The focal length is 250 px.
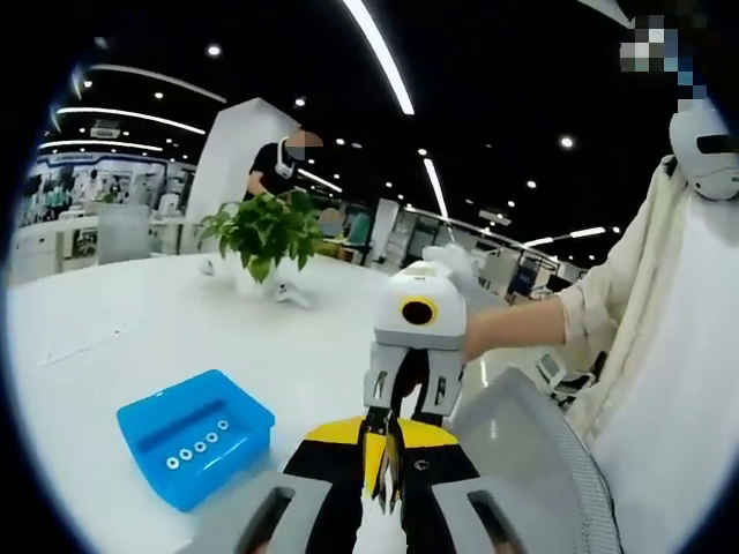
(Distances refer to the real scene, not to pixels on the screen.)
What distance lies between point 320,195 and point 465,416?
523.4 cm

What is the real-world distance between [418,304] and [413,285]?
14 millimetres

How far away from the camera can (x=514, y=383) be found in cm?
29.0

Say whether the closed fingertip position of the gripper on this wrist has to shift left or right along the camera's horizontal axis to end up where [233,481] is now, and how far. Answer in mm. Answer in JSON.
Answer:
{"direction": "left", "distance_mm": 162}

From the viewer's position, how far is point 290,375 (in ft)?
1.287

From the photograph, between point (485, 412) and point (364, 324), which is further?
point (364, 324)

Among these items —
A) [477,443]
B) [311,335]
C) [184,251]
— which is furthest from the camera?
[184,251]

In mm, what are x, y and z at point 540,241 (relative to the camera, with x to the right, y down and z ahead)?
(3514, -1336, 4528)

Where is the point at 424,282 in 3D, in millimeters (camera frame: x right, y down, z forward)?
(29, -14, 173)

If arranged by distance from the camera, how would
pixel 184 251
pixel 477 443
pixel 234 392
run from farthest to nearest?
pixel 184 251 > pixel 477 443 > pixel 234 392

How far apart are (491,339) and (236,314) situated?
560mm

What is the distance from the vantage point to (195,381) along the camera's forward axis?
0.225m

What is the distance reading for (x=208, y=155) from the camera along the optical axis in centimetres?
230.6

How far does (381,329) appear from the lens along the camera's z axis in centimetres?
19.8

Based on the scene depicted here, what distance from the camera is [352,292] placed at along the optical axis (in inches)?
40.81

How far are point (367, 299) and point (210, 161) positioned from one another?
3.265 meters

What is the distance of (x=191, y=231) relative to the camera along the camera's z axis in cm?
237.0

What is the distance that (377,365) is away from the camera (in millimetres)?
199

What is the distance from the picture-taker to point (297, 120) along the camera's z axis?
9.321 ft

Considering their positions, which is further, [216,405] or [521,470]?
[216,405]

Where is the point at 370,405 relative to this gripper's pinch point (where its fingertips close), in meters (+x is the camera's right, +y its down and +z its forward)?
(-0.014, 0.020, 0.058)

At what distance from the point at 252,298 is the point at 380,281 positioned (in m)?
0.892

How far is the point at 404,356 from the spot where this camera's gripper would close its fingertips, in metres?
0.089

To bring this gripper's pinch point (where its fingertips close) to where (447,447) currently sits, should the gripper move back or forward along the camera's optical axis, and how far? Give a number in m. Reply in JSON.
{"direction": "back", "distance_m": 0.041}

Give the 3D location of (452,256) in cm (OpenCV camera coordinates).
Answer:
(5.6, -3.6, 19.2)

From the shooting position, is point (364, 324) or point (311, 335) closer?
point (311, 335)

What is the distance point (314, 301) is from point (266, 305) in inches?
7.10
